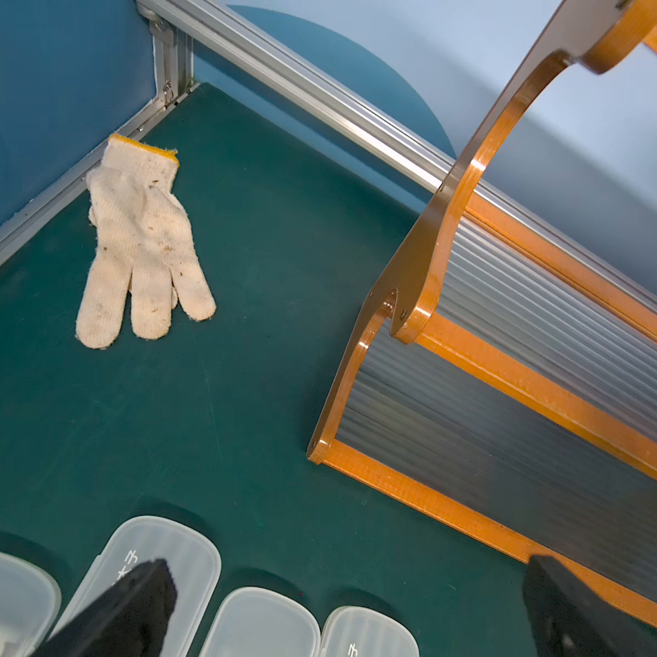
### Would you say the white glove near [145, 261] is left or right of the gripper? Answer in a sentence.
The side of the gripper that the white glove near [145, 261] is on is the left.

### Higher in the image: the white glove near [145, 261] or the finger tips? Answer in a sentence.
The white glove near [145, 261] is higher in the image.

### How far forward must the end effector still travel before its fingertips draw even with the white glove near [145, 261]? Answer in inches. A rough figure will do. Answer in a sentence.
Along where the gripper points, the separation between its tips and the white glove near [145, 261] is 10 in.

